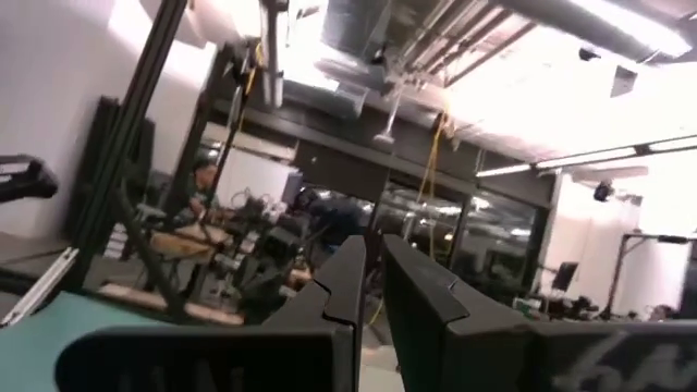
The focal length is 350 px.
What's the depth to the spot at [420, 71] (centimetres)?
About 385.4 centimetres.

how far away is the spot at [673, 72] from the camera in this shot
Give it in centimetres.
About 212.8 centimetres.

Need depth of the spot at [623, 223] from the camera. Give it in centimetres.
About 442.6 centimetres.

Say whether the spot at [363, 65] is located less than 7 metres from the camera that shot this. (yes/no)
Yes.

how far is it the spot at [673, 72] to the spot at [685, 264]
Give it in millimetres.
About 2432 millimetres.

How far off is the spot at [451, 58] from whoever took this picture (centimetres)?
About 343.4 centimetres.

